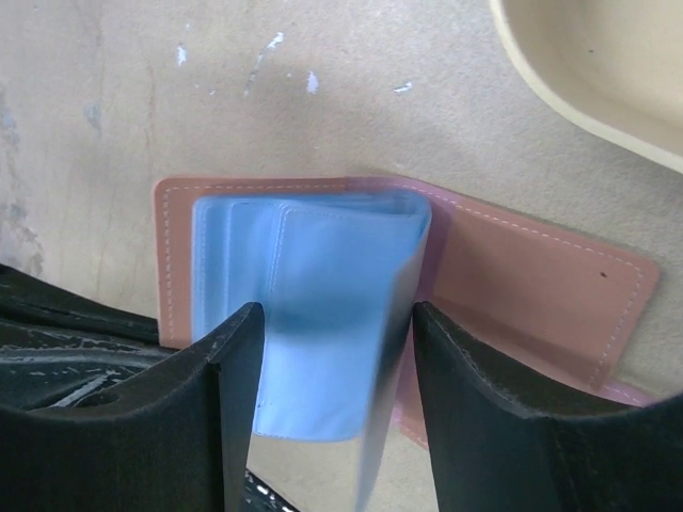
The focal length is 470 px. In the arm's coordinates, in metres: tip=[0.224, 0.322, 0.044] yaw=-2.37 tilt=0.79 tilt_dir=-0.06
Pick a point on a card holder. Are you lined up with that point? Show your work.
Card holder: at (306, 255)
Spot straight below the gripper: (337, 311)
Gap right in the image ≈ -0.004 m
Gap up in the image ≈ 0.022 m
Image right, in the arm's axes = (cos(yaw), sin(yaw)) = (cos(-2.37), sin(-2.37)) = (-0.717, -0.697)
Image up, in the arm's axes = (-sin(yaw), cos(yaw)) = (0.697, -0.717)
Move = gap right · image right + gap up · image up = -0.004 · (-0.717, -0.697) + 0.022 · (0.697, -0.717) = (0.018, -0.013) m
Goal = tip + move = (0.224, 0.322) + (0.018, -0.013) = (0.242, 0.309) m
Length of the move = √(0.018² + (-0.013)²) = 0.022 m
Lined up (within 0.02 m)? 0.022 ≥ 0.02, so no
